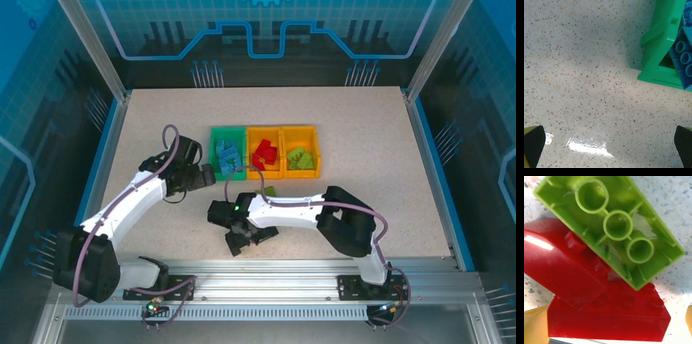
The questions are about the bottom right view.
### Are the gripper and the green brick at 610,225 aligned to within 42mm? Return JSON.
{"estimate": false}

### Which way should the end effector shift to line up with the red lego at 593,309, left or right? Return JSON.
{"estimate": "left"}

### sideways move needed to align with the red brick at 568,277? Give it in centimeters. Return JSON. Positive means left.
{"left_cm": 2.3}

